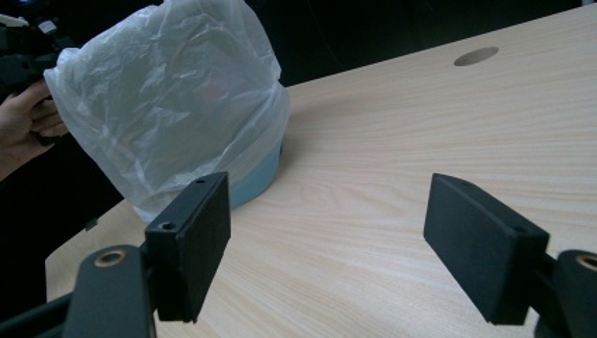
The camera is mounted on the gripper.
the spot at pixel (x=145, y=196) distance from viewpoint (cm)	33.4
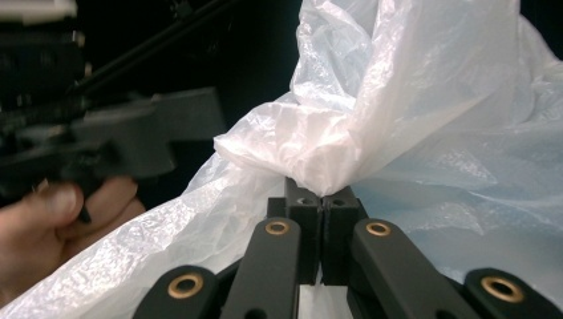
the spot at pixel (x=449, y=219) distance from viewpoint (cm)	14.4
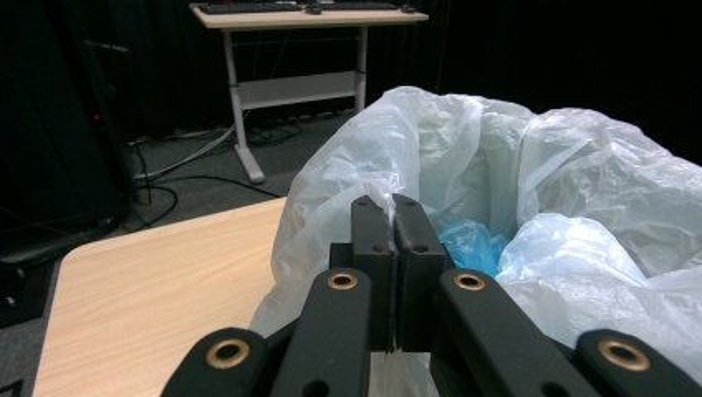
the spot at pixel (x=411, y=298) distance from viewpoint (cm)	7.9
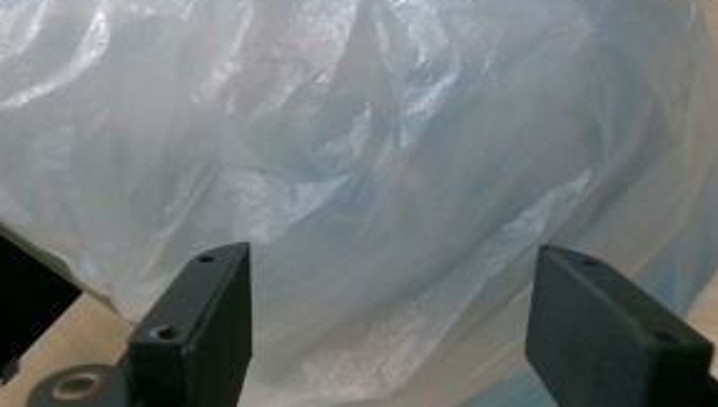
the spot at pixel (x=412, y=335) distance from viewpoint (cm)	15.3
